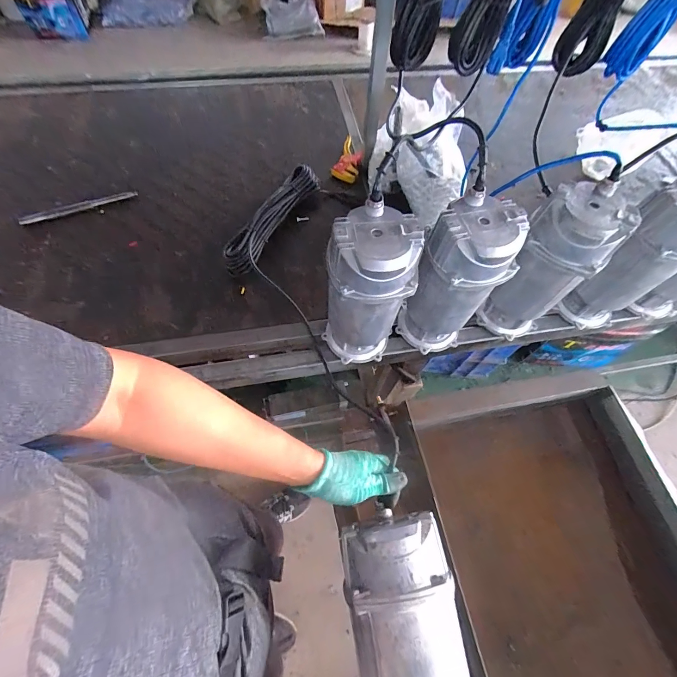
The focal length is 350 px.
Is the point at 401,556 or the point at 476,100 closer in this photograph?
the point at 401,556

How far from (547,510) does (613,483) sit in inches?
5.28

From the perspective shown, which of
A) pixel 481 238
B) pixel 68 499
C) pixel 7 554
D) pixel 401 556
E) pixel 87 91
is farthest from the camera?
pixel 87 91

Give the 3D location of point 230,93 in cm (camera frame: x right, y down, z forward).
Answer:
(-36.5, -83.3, 118.6)

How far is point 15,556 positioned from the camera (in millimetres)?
165

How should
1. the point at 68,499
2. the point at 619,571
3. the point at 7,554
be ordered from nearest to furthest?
the point at 7,554 < the point at 68,499 < the point at 619,571

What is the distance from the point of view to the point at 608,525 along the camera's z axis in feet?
2.142

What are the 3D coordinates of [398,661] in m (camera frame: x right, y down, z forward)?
(0.064, 0.340, 0.368)

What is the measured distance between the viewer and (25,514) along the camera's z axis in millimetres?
180

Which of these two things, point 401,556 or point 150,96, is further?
point 150,96

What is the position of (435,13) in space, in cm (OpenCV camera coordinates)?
(15.3, -51.1, 55.0)

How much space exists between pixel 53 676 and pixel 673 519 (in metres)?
0.852

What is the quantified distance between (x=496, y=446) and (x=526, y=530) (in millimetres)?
162

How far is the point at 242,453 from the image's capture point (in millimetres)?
408

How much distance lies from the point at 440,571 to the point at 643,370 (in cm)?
176.2

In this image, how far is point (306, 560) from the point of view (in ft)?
3.987

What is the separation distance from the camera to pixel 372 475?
456mm

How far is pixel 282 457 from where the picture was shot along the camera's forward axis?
42.1 centimetres

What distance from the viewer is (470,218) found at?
1.597 ft

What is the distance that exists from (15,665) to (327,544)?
123.5 cm

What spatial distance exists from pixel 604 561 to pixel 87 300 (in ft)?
3.772

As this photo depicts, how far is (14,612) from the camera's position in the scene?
15.8cm

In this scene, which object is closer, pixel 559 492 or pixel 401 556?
pixel 401 556
